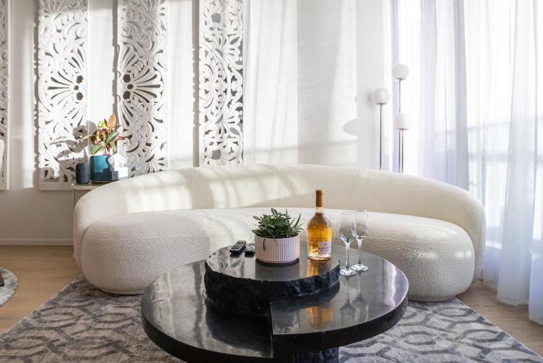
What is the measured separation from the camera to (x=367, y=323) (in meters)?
1.19

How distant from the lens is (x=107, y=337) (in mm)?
1926

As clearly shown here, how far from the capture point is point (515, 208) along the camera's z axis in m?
2.46

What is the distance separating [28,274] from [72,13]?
2391 mm

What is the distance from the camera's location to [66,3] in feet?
12.3

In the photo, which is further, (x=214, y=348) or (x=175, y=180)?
(x=175, y=180)

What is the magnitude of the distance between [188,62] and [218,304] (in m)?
2.87

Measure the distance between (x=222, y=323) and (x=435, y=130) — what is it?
3172mm

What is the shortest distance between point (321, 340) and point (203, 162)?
9.23 feet

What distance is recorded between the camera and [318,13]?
370 cm

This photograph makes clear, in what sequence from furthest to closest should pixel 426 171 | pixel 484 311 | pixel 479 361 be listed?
pixel 426 171 > pixel 484 311 > pixel 479 361

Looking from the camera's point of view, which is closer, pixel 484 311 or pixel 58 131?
pixel 484 311

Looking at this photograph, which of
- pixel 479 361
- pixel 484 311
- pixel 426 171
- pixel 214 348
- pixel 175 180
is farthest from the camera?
pixel 426 171

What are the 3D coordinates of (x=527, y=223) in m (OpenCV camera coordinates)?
(1.49, 0.24, 2.40)

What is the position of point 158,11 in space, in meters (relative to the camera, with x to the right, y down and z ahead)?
(-1.06, -1.59, 3.72)

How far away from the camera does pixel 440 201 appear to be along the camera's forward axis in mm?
2802

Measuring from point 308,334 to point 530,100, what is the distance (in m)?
2.11

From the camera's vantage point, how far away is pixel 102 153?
3.71 m

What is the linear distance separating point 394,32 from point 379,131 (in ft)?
6.10

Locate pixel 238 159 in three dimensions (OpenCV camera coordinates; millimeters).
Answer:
(-310, -205, 3774)

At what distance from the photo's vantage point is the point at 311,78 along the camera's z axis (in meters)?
3.74

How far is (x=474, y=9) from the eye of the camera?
3033mm
